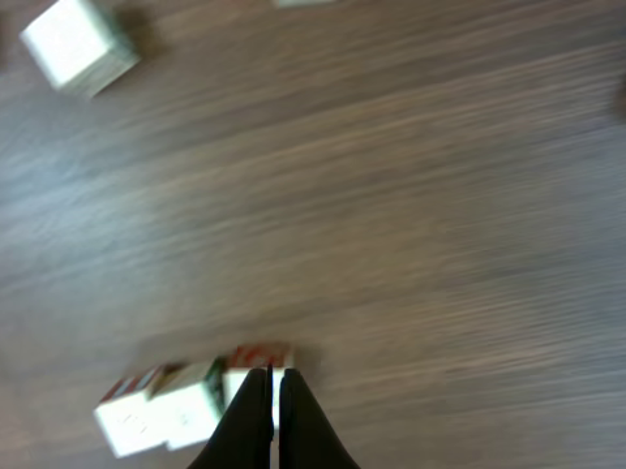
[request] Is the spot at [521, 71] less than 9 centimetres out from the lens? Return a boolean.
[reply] false
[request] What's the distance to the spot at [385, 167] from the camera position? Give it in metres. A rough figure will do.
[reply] The camera is 0.22 metres from the spot at [385, 167].
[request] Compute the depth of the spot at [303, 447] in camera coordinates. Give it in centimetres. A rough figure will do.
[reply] Close to 6 centimetres.
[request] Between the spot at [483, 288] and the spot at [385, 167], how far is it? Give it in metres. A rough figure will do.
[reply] My estimate is 0.08 metres.
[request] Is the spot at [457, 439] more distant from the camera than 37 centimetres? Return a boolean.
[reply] false
